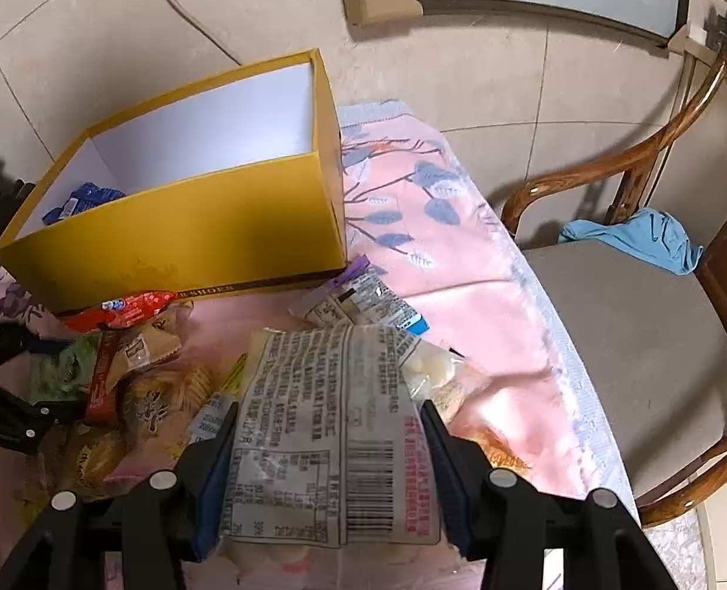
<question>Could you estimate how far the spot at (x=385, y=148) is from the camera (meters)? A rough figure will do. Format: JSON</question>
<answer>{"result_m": 0.38}</answer>
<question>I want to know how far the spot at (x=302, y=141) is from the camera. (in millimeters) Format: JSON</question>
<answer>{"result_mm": 399}</answer>
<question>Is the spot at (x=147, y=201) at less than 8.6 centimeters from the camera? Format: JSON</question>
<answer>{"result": false}</answer>
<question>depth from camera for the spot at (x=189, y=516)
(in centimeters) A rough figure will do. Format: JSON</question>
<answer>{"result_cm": 6}</answer>
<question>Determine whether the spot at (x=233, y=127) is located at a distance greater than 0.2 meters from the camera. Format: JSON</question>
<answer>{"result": true}</answer>
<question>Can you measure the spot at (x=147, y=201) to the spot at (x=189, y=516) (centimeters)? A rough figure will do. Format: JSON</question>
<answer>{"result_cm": 19}</answer>
